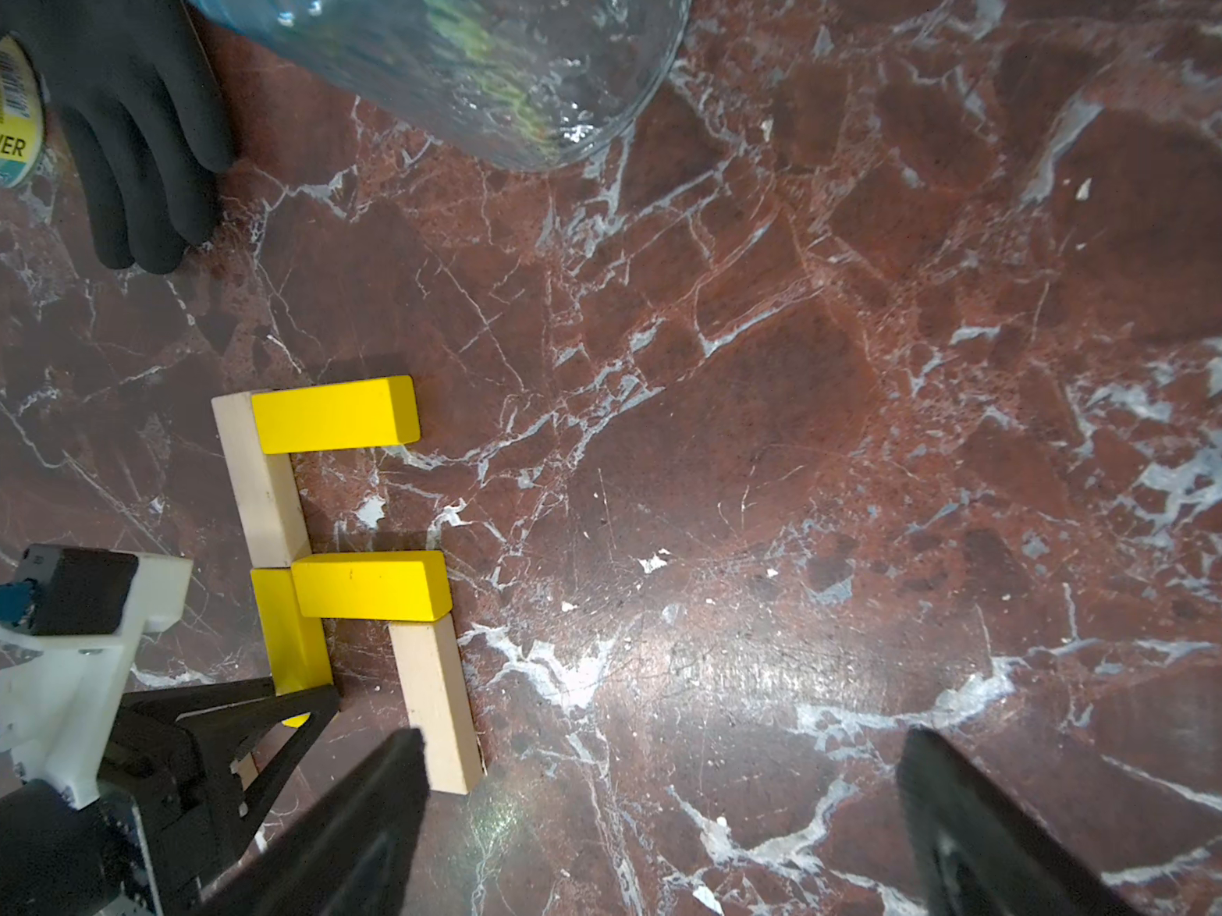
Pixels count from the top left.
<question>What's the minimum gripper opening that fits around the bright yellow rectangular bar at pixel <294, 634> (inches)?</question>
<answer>Approx. 1.3 inches</answer>
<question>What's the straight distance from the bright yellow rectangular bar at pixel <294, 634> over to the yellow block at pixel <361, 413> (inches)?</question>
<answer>Approx. 5.3 inches</answer>
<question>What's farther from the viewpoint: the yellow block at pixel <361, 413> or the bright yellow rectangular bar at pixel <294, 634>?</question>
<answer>The bright yellow rectangular bar</answer>
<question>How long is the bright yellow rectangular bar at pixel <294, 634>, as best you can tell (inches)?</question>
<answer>Approx. 2.6 inches</answer>
